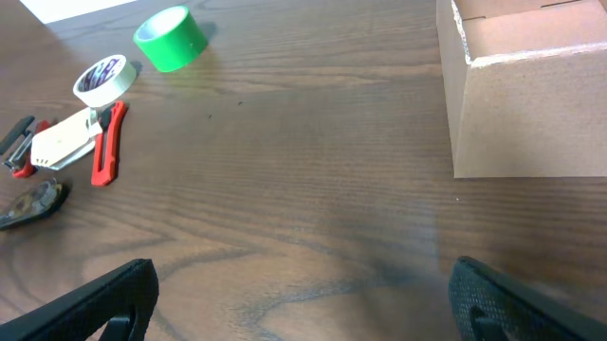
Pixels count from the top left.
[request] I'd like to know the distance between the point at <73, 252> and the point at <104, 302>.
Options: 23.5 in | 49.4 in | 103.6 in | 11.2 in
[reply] 11.2 in
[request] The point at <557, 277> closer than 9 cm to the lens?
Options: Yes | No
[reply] No
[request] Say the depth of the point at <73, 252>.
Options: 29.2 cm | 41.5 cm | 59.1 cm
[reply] 29.2 cm
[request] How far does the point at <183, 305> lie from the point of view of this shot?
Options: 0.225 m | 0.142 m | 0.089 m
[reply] 0.225 m
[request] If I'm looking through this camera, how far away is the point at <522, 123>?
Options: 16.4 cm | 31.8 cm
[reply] 16.4 cm
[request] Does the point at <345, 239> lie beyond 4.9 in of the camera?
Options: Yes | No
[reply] Yes
